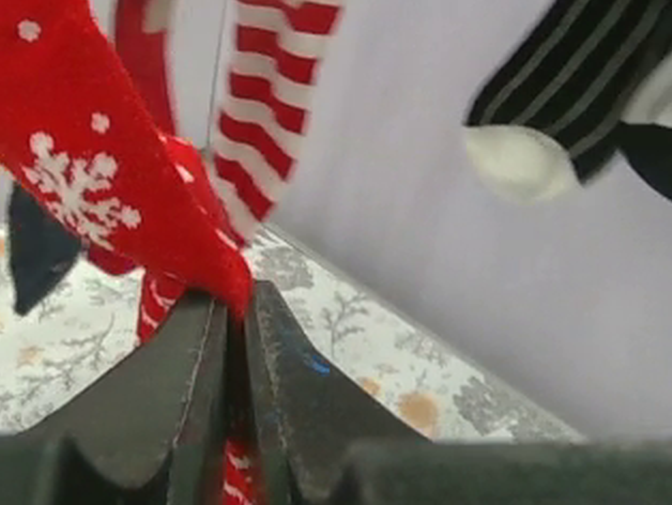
The z-distance from the camera to the spot at [26, 356] is 563 mm.
The distance between the camera and the spot at [379, 352] comes out to 654 mm.
The segment joining the spot at [26, 356] and the spot at [174, 266] has a length of 478 mm.
